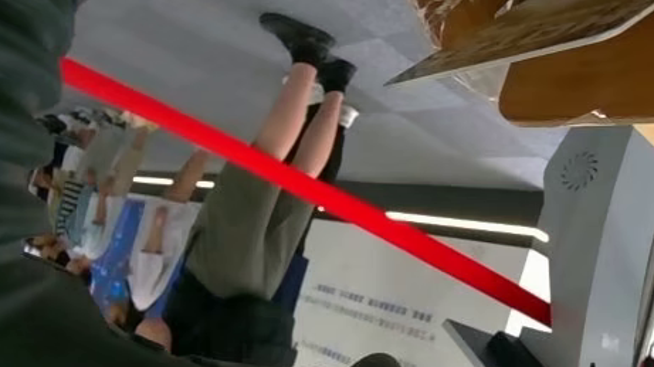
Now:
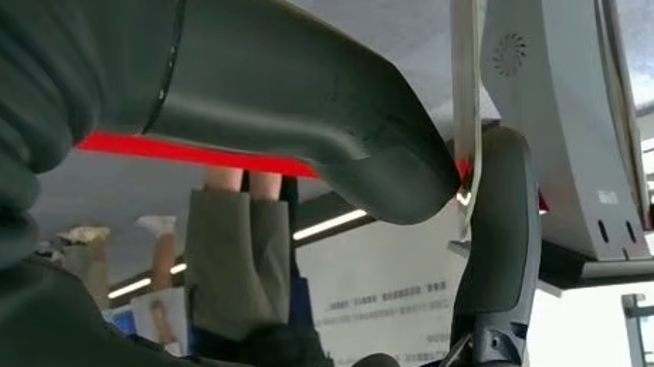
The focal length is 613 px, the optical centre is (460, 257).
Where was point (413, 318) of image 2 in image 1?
[388, 334]
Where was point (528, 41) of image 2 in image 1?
[600, 167]
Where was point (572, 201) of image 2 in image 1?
[575, 334]
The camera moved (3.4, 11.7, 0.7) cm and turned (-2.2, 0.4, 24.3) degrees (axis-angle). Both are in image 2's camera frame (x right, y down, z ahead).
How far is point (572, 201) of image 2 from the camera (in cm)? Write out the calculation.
In image 1: (575, 334)
Lens distortion: small
With the camera's turn undone = (575, 334) rotated by (2.2, -0.4, -24.3) degrees = (587, 258)
Parallax in y = 258 - 201 = 57 px
Pixels from centre = 258 - 257 = 1 px
Depth = (focal length × move down - pixels from centre × move ahead) / parallax = (613 × 11.7 - 1 × 0.7) / 57 = (7172.1 - 0.7) / 57 = 7171.4 / 57 = 125.8 cm
